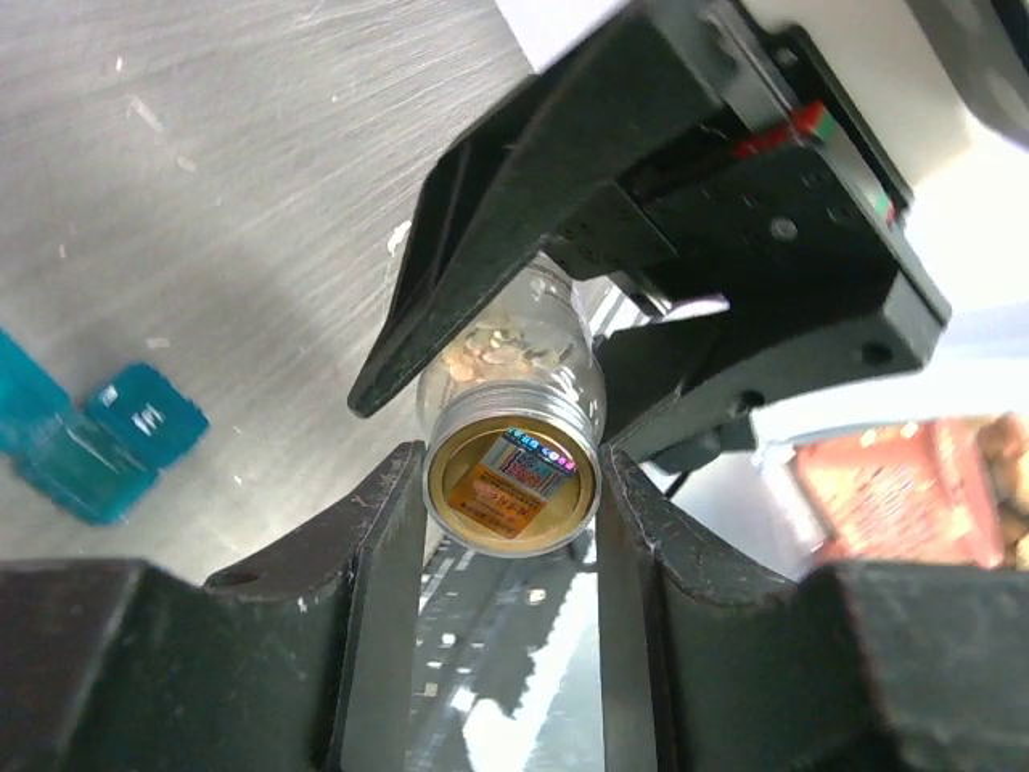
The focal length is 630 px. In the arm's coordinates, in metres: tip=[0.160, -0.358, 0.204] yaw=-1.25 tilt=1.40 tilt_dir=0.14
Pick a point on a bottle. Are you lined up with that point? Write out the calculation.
Bottle: pixel (512, 467)
Spot straight below the gripper: (505, 460)
Error right in the image: about -0.009 m
Error up in the image: about -0.005 m
Image right, in the arm's axes = (cos(yaw), sin(yaw)) = (cos(-1.25), sin(-1.25)) = (0.315, -0.949)
Image up, in the arm's axes = (-sin(yaw), cos(yaw)) = (0.949, 0.315)
Move = error right * image right + error up * image up = -0.009 * (0.315, -0.949) + (-0.005) * (0.949, 0.315) = (-0.008, 0.007) m
Goal = tip + move = (0.160, -0.358) + (-0.008, 0.007) = (0.152, -0.351) m
Length of the move = sqrt((-0.008)^2 + 0.007^2) = 0.011 m
Lined up (within 0.02 m)? 0.011 < 0.02, so yes
